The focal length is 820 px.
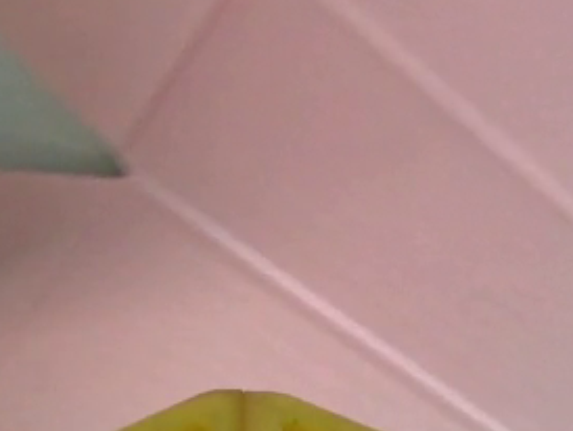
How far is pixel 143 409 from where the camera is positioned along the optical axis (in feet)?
0.441

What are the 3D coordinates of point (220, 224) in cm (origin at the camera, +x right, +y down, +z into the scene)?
(-1.1, 0.1, 13.2)

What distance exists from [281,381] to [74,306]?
1.50 inches

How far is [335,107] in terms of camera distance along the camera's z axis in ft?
0.444

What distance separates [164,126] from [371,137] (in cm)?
3.6

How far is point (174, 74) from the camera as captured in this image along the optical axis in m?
0.124

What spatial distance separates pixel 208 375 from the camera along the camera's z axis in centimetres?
13.7

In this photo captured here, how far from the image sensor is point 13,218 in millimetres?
120

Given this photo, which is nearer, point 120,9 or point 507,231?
point 120,9

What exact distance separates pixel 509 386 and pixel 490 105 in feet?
0.175

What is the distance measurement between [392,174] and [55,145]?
57 mm

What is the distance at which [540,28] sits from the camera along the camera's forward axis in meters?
0.146

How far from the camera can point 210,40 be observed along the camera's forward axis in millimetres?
125

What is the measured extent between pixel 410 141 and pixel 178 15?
0.046 metres

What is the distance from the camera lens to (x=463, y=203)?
5.83 inches

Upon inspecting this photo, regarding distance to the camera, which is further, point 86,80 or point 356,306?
point 356,306

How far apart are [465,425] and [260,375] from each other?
0.043 metres

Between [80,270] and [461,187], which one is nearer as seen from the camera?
[80,270]

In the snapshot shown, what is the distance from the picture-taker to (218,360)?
0.451 ft

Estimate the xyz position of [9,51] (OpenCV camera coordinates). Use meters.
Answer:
(-0.040, -0.024, 0.115)

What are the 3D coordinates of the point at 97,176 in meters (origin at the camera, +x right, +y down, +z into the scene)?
(-0.029, -0.006, 0.124)
